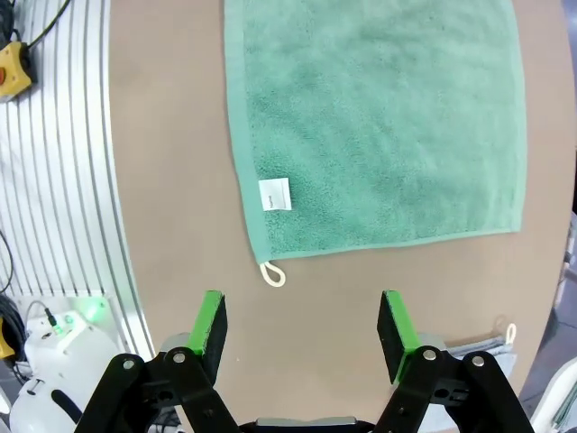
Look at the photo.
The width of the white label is 2.7 centimeters.
